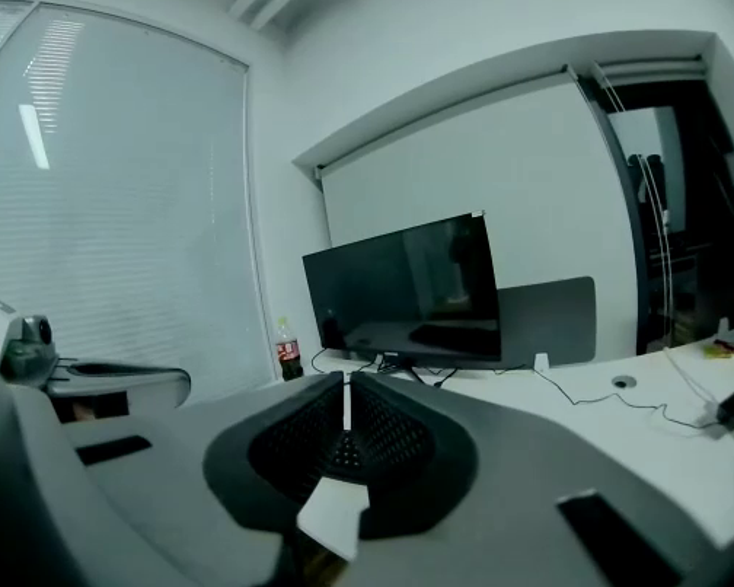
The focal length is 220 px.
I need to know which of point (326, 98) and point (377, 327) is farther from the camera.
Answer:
Point (326, 98) is more distant.
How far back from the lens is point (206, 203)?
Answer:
Maybe 0.697 metres.
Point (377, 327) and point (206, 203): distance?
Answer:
Around 0.813 metres.
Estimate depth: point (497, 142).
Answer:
The camera is 0.675 metres from point (497, 142).
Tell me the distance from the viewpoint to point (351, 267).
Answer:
I'd estimate 0.703 metres.
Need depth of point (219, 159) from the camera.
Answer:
Roughly 0.736 metres.
